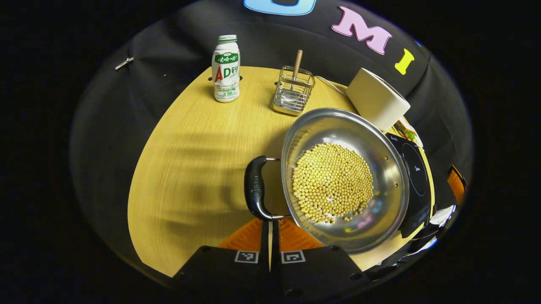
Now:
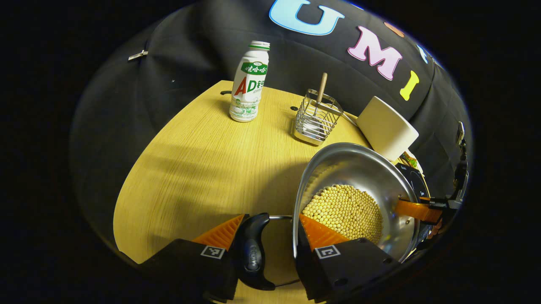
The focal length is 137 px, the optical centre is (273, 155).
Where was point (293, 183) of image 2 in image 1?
[268, 150]
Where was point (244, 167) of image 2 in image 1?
[227, 140]
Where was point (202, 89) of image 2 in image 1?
[193, 76]
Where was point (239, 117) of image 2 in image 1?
[223, 98]
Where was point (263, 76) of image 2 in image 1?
[235, 63]
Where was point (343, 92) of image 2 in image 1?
[333, 65]
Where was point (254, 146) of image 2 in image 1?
[235, 122]
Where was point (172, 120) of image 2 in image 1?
[168, 110]
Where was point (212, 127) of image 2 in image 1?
[201, 111]
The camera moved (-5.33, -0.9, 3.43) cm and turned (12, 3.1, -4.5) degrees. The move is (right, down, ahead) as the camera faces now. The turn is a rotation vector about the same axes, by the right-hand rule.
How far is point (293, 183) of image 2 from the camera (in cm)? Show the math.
Same point in image 1: (268, 150)
Lens distortion: small
With the camera's turn undone = (268, 150) rotated by (-12, -3.1, 4.5) degrees = (260, 178)
Parallax in x = 260 − 293 = -33 px
Pixels from centre = 260 − 273 = -13 px
Depth = (focal length × move right − pixels from centre × move ahead) / parallax = (137 × (-5.33) − (-13) × 3.43) / (-33) = (-730.21 − (-44.59)) / (-33) = -685.62 / (-33) = 20.8 cm
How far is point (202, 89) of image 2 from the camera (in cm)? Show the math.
Same point in image 1: (193, 76)
Lens distortion: too large to triangulate
Estimated depth ≈ 47.5 cm
